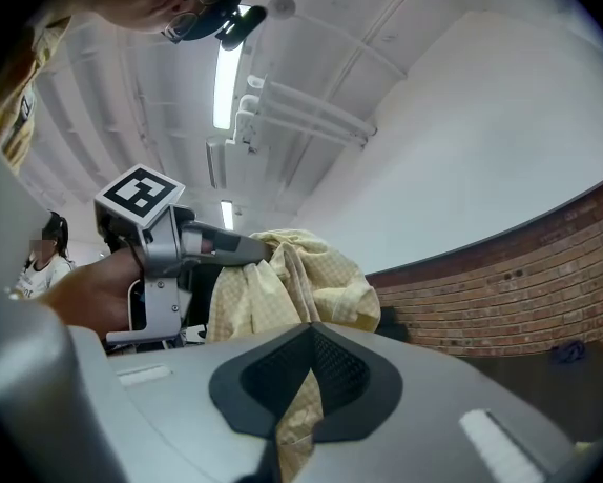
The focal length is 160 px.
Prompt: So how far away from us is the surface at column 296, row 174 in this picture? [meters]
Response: I'd say 2.48 m.

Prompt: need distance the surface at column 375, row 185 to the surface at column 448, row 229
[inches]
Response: Straight line: 32 in.

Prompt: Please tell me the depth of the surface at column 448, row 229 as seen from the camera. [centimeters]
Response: It's about 75 cm away.

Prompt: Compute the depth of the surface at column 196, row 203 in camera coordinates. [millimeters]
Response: Estimated at 3524 mm.

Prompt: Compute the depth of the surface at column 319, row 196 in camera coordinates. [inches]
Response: Roughly 100 in.

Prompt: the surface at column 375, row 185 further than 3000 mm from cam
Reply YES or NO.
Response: NO

